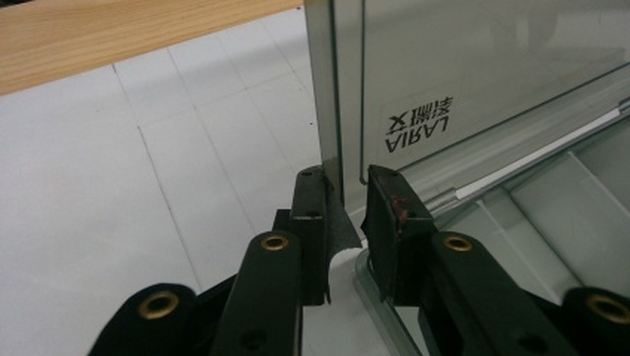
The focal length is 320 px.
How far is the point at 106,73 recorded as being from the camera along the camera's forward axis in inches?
7.22

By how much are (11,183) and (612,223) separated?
0.261m

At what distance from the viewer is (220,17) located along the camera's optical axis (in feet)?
0.758

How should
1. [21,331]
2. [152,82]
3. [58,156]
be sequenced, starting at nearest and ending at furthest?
[21,331] < [58,156] < [152,82]

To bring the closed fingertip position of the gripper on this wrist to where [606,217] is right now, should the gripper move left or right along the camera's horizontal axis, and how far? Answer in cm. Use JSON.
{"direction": "right", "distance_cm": 10.5}

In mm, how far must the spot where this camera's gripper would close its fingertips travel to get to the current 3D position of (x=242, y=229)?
59

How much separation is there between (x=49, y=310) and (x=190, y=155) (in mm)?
86

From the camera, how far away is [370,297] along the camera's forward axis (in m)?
0.139

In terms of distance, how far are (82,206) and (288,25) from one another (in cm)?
15.7

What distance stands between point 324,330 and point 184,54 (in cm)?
17.2

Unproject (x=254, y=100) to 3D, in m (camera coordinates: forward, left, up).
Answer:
(0.182, 0.034, 0.044)

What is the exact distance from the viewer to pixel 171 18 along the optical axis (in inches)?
8.97

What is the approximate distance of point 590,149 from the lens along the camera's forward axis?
0.542 ft

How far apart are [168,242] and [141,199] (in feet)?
0.086

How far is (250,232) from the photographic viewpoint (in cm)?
14.9

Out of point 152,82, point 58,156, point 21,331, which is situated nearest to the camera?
point 21,331

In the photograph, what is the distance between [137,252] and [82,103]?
3.68 inches

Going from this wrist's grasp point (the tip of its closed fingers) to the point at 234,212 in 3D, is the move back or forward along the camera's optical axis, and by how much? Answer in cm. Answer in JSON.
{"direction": "forward", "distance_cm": 3.9}

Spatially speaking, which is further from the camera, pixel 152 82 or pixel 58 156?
pixel 152 82

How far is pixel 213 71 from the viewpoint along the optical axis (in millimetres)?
189

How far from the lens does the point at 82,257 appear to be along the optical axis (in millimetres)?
139

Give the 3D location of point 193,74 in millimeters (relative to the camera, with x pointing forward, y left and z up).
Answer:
(187, 71, 61)

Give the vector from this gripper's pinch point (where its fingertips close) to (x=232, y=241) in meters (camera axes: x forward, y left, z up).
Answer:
(0.033, 0.047, -0.021)

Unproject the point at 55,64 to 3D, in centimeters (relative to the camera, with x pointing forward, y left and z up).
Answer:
(20.4, 16.6, 7.3)

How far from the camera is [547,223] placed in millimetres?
150

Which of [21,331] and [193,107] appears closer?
[21,331]
